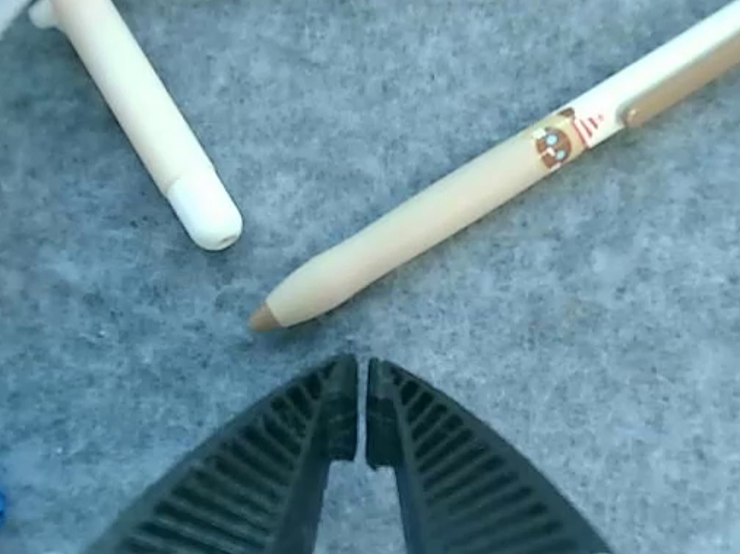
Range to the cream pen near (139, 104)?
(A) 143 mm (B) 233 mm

A

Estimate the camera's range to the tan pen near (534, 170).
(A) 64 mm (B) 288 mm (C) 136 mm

C

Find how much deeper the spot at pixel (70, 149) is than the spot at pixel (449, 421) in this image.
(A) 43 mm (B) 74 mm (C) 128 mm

A

